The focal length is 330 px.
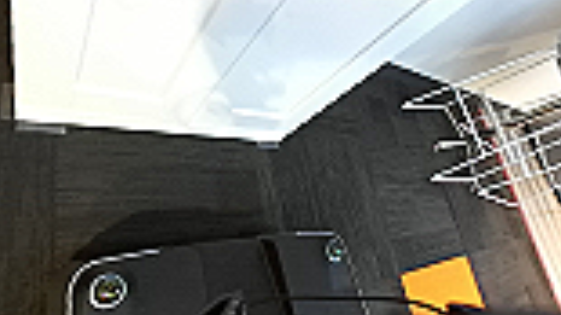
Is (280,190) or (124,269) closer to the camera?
(124,269)

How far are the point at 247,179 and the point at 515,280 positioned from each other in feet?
6.231

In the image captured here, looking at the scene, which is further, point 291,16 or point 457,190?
point 457,190

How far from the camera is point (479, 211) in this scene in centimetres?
200.3

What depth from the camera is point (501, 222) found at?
6.958ft

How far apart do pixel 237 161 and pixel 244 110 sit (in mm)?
211

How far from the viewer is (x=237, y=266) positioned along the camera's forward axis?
0.733m

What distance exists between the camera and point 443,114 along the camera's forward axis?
2.250 meters

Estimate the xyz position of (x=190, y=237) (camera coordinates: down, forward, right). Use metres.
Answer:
(0.229, 0.924, -0.259)

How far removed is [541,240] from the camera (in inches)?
87.31

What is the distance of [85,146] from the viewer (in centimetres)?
86.1

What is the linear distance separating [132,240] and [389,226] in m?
1.077

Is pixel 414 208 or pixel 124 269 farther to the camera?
pixel 414 208

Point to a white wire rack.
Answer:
[494, 139]

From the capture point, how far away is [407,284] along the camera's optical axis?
53.82 inches

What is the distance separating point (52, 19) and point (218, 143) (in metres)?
0.605

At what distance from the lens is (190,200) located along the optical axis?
3.174ft

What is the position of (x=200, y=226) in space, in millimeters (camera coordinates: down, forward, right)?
(204, 956, -235)
